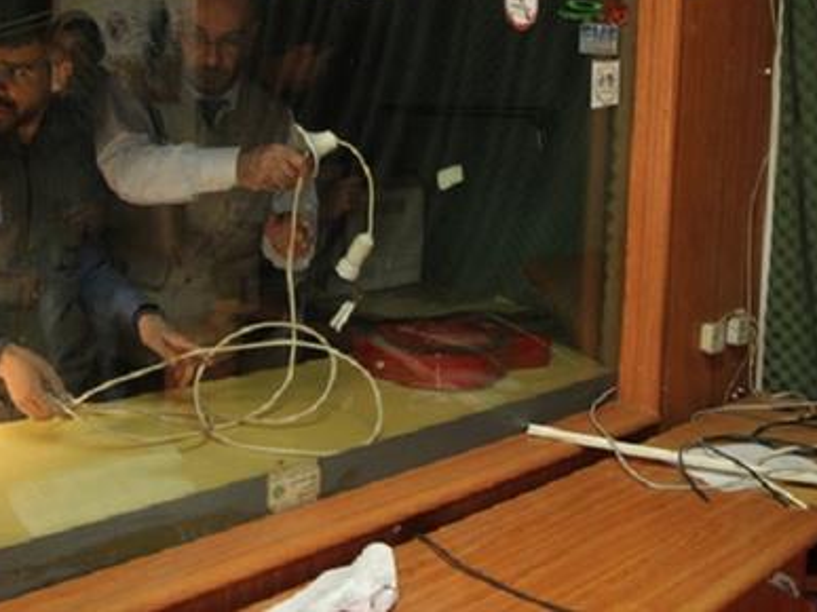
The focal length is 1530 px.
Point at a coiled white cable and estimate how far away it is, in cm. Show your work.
Location: (231, 345)
Edges: (176, 442), (374, 184)
Span in the image = sqrt((374 - 176)^2 + (442 - 184)^2) = 325 px
Real span: about 61.4 cm
Depth = focal length * real span / span in the image = 1530 * 61.4 / 325 = 289.1 cm
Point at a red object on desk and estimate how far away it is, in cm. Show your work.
Location: (448, 351)
Edges: (355, 351), (549, 351)
Span in the image = 549 - 355 = 194 px
Real span: about 41.3 cm
Depth = focal length * real span / span in the image = 1530 * 41.3 / 194 = 325.7 cm
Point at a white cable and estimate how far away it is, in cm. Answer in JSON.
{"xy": [773, 127], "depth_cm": 364.4}
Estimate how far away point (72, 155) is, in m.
2.880
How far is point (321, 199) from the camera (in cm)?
318.9
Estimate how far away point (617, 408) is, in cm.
334.2
